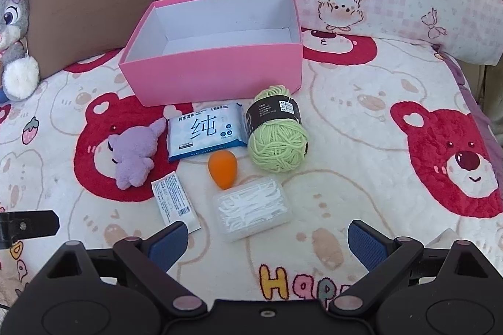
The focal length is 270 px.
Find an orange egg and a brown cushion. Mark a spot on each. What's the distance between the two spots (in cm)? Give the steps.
Orange egg: at (222, 164), depth ≈ 35.4 cm
Brown cushion: at (86, 12), depth ≈ 45.7 cm
Offset in the image plane ≈ 50.5 cm
Depth offset = 45.7 - 35.4 = 10.3 cm
Straight-line distance = √(offset in the image plane² + depth offset²) = √(50.5² + 10.3²) = 51.5 cm
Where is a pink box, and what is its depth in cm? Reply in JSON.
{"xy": [189, 29], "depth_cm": 52.8}
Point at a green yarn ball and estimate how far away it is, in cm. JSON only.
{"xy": [277, 146], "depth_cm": 32.5}
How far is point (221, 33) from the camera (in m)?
0.54
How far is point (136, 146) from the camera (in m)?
0.37
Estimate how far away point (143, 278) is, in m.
0.07
